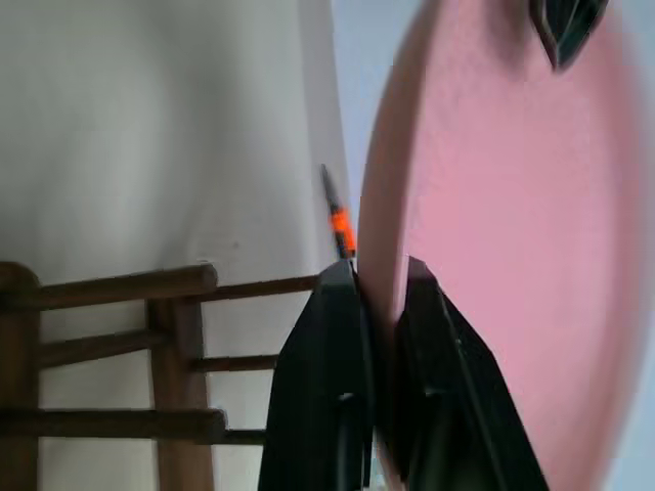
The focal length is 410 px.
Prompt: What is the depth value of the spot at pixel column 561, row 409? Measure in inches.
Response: 7 inches from the camera.

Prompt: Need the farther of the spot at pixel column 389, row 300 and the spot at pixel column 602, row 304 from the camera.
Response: the spot at pixel column 602, row 304

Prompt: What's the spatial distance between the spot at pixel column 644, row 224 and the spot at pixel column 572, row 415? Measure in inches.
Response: I'd say 4 inches.

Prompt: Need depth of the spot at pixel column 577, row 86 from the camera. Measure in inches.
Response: The camera is 6 inches from the spot at pixel column 577, row 86.

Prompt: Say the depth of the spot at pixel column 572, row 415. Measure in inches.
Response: The spot at pixel column 572, row 415 sits about 7 inches away.

